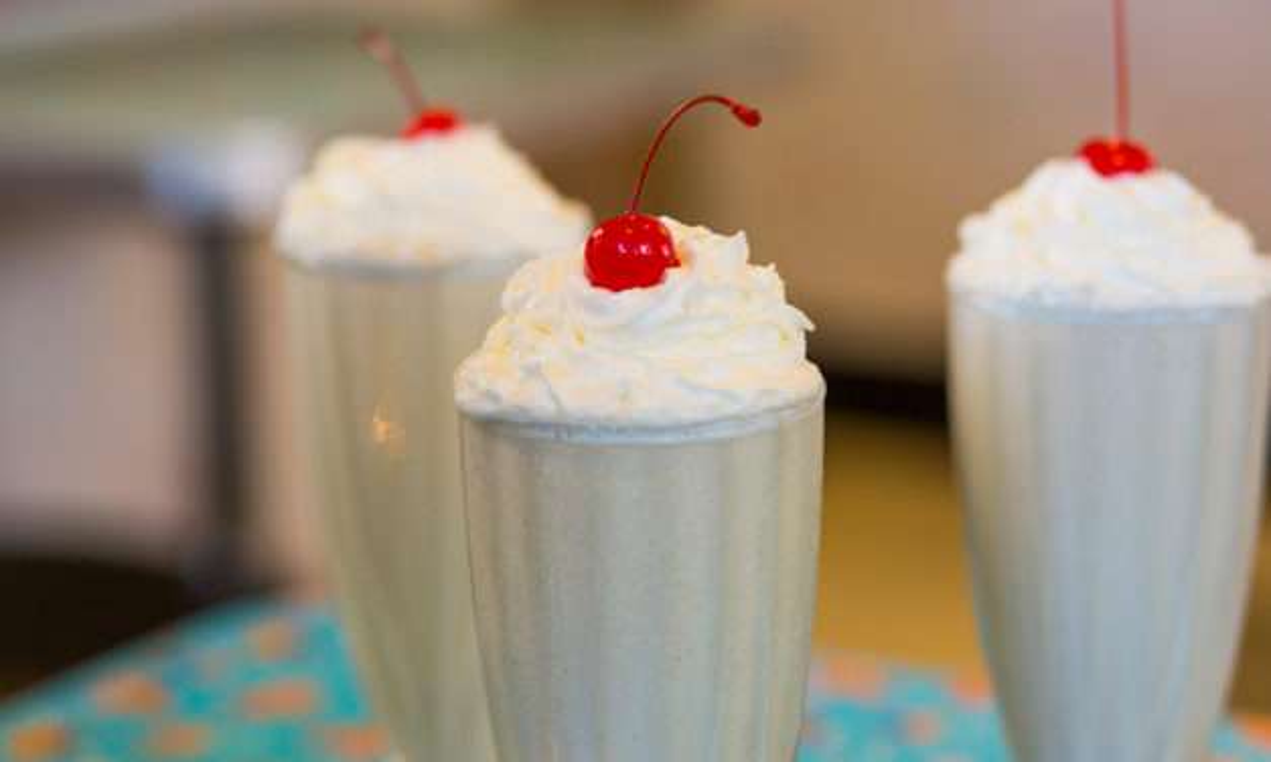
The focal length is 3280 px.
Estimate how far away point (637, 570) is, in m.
0.737
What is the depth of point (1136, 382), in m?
0.837
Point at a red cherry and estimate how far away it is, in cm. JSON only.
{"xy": [645, 234], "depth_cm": 76.2}
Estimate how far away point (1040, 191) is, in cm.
88.4
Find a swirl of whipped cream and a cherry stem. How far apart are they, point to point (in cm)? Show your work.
Swirl of whipped cream: pixel (643, 343), depth ~ 75.1 cm
Cherry stem: pixel (680, 110), depth ~ 76.6 cm
Offset in the image plane ~ 5.5 cm
Depth offset = 76.6 - 75.1 = 1.5 cm
Total distance = sqrt(offset in the image plane**2 + depth offset**2) = sqrt(5.5**2 + 1.5**2) = 5.7 cm
